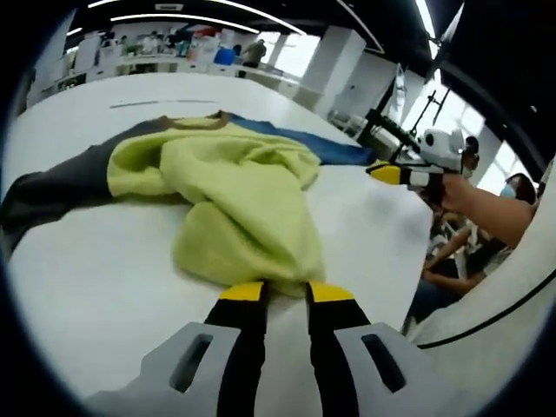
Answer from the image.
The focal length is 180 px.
Compare the spot at (241, 92) with the spot at (330, 248): which one is closer to the camera? Tell me briefly.

The nearer one is the spot at (330, 248).

Say the depth of the spot at (331, 74). A rough figure will do. Tell me briefly.

It's roughly 126 inches from the lens.

Camera-wise, the spot at (322, 233) or the spot at (148, 210), which is closer? Tell me briefly.

It's the spot at (148, 210).

